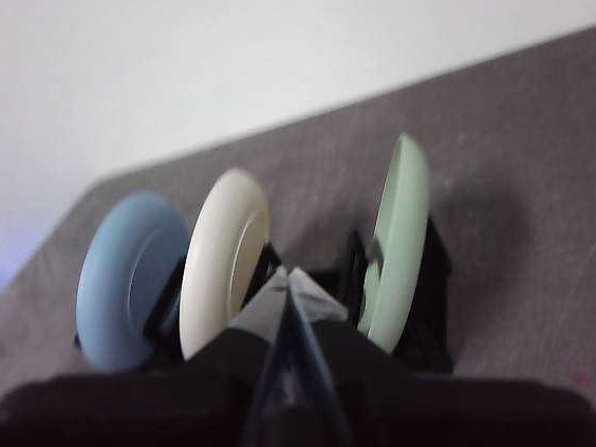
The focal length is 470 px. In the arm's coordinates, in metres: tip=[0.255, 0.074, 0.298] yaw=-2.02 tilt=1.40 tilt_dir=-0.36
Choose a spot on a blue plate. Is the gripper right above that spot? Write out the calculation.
Blue plate: pixel (130, 276)
Going straight down, the gripper lands: below the picture
Error right in the picture ≈ -0.236 m
Error up in the picture ≈ 0.254 m
Picture right, in the arm's axes = (cos(yaw), sin(yaw)) = (cos(-2.02), sin(-2.02)) = (-0.434, -0.901)
Picture up, in the arm's axes = (-sin(yaw), cos(yaw)) = (0.901, -0.434)
Move = error right × picture right + error up × picture up = -0.236 × (-0.434, -0.901) + 0.254 × (0.901, -0.434) = (0.331, 0.102) m
New position = tip + move = (0.255, 0.074) + (0.331, 0.102) = (0.586, 0.176) m
Distance to move = √(0.331² + 0.102²) = 0.346 m
Lined up (within 0.02 m)? 0.346 ≥ 0.02, so no
